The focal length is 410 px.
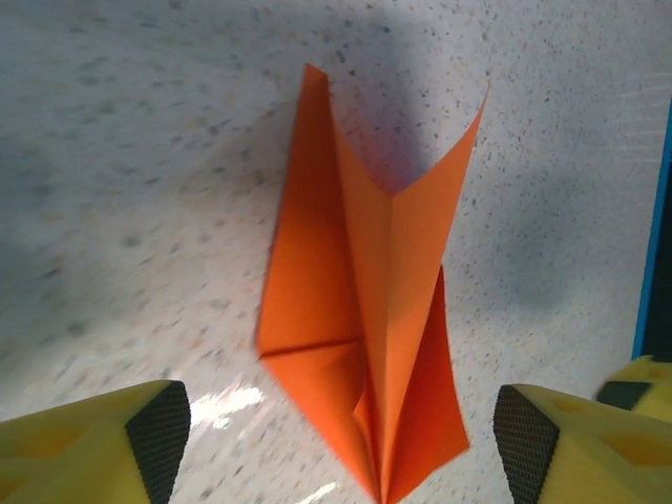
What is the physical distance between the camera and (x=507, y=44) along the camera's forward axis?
0.22 m

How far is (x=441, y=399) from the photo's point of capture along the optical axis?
16.3 cm

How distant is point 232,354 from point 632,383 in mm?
202

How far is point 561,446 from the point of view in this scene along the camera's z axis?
0.218 feet

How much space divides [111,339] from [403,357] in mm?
90

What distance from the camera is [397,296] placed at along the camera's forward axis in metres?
0.12

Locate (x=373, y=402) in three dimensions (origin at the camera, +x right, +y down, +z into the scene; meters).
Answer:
(0.014, 0.058, 0.157)

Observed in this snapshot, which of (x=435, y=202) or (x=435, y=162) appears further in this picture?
(x=435, y=162)

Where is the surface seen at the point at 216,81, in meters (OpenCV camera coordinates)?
(-0.036, -0.051, 0.122)

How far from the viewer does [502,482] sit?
0.30 meters

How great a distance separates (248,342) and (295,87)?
89 mm

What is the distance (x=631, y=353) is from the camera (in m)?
0.50

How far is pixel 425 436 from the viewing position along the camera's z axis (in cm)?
16.4

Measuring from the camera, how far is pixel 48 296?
0.10 meters

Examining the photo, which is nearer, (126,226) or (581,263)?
(126,226)

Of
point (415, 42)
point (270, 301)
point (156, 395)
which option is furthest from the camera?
point (415, 42)

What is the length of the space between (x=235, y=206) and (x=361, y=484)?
145 millimetres
